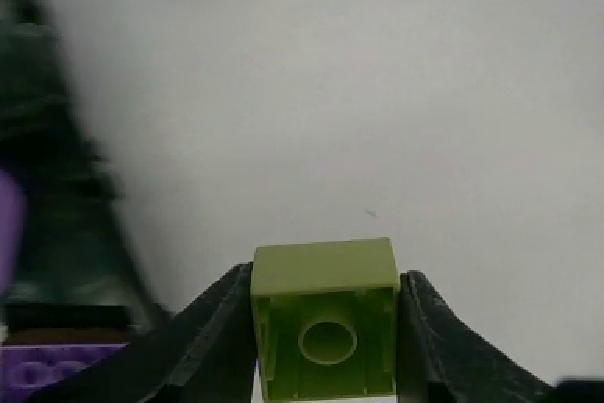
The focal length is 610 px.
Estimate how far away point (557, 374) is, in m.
0.44
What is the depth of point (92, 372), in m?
0.09
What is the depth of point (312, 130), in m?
0.33
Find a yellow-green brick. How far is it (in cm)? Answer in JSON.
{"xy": [325, 297], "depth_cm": 13.1}
